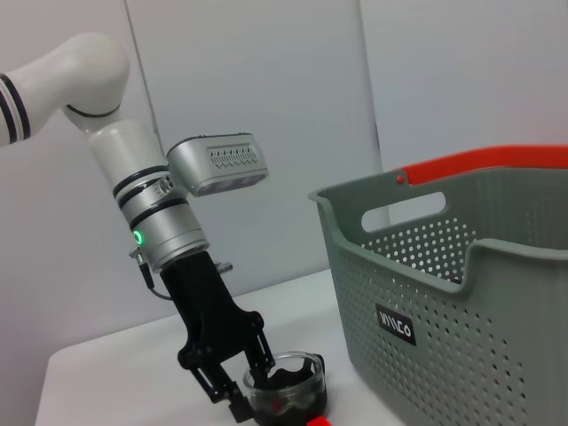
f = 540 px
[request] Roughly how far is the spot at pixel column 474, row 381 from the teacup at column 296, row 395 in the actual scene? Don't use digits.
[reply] Nineteen centimetres
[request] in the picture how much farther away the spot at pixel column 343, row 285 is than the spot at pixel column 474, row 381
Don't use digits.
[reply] Eighteen centimetres
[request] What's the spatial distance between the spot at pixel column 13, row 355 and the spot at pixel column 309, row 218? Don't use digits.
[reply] Fifty-one centimetres
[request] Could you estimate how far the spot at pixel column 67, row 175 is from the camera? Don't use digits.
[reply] Eighty-one centimetres
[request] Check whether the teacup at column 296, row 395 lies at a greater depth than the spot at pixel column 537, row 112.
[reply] Nope
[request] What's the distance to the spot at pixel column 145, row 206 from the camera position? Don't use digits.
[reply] Fifty-one centimetres
